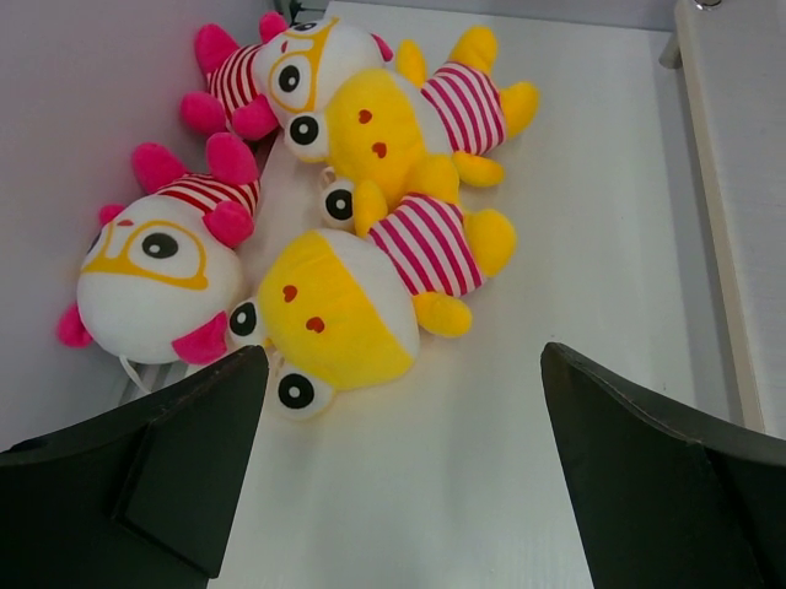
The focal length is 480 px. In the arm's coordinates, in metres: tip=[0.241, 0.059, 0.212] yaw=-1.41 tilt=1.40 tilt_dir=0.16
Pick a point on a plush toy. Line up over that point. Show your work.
Plush toy: pixel (337, 309)
Going straight down, the gripper lands at: (407, 473)
Offset right in the image ≈ -0.042 m
Offset up in the image ≈ 0.080 m
Image right, in the arm's axes = (cos(yaw), sin(yaw)) = (cos(-1.41), sin(-1.41)) = (0.160, -0.987)
Image up, in the arm's axes = (-sin(yaw), cos(yaw)) = (0.987, 0.160)
Move = offset right × image right + offset up × image up = -0.042 × (0.160, -0.987) + 0.080 × (0.987, 0.160) = (0.072, 0.054) m
New position = tip + move = (0.241, 0.059) + (0.072, 0.054) = (0.313, 0.113) m
Length of the move = √(0.072² + 0.054²) = 0.090 m
Lined up before moving (within 0.02 m)? 0.090 ≥ 0.02, so no
